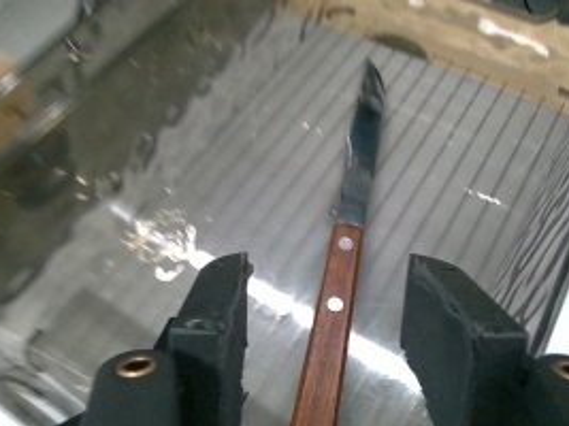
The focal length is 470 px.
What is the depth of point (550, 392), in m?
0.061
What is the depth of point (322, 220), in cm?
21.0
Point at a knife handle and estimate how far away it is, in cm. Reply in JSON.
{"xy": [314, 420], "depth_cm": 16.4}
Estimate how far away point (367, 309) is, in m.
0.191
